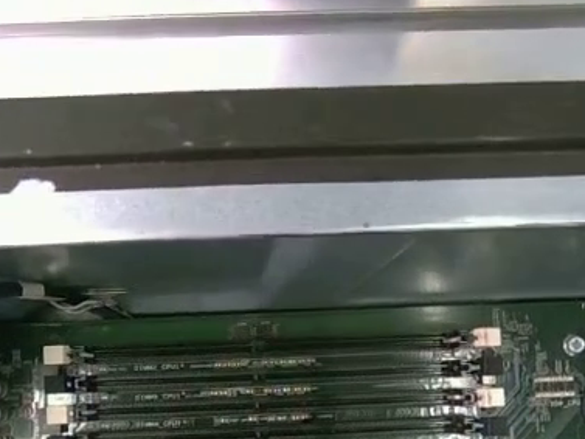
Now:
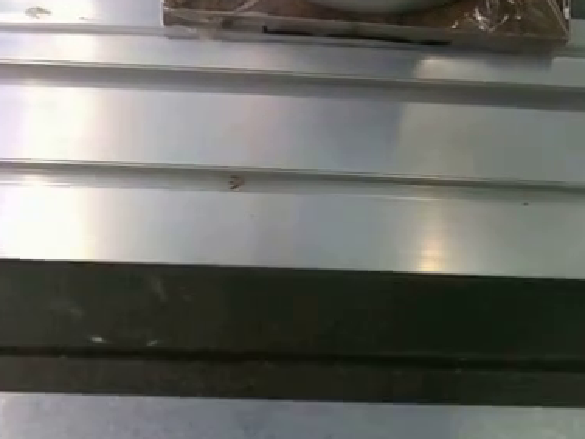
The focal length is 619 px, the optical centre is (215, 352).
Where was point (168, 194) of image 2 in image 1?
hidden
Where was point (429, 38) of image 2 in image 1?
out of view
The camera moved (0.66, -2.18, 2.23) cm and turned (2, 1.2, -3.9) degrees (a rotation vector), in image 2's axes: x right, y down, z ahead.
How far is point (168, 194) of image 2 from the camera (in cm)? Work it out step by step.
Same point in image 1: hidden, so can't triangulate
Depth by eye ≈ 23.7 cm
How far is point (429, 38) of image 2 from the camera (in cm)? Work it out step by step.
Same point in image 1: out of view, so can't triangulate
Depth by eye ≈ 23.9 cm
